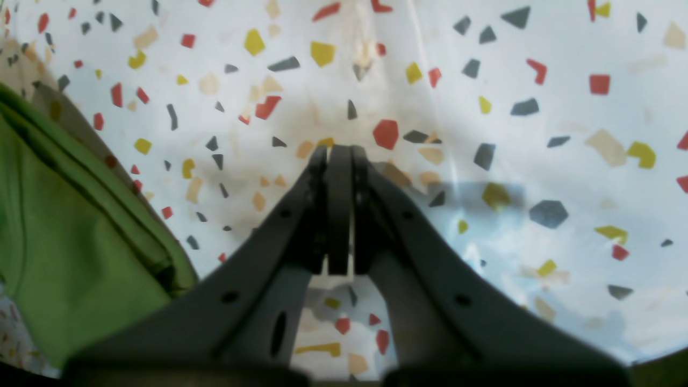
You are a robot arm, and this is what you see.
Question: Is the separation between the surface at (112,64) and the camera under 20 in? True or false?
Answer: True

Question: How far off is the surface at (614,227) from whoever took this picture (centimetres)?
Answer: 12.8 cm

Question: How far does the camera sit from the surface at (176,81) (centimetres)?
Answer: 16.5 cm

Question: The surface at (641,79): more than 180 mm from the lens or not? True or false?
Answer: False

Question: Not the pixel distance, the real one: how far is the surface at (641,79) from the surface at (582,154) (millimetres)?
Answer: 34 mm

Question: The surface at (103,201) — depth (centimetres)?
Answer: 17.7 cm

